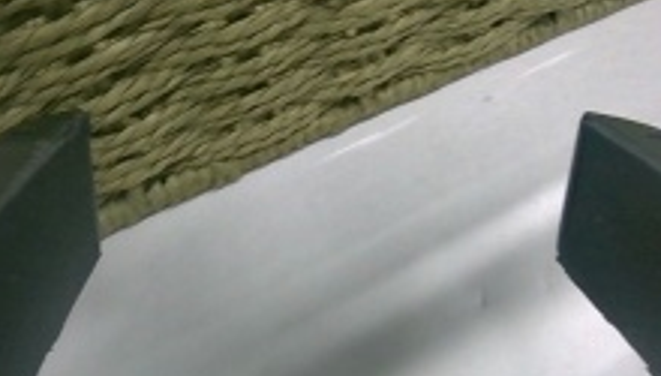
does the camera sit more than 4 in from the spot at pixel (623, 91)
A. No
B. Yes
B
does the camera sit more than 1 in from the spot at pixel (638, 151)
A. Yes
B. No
A
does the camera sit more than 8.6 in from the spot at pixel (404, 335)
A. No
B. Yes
A
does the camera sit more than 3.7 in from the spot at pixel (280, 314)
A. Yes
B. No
A
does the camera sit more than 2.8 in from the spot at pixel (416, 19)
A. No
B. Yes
B
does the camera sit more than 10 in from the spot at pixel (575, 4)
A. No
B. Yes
A
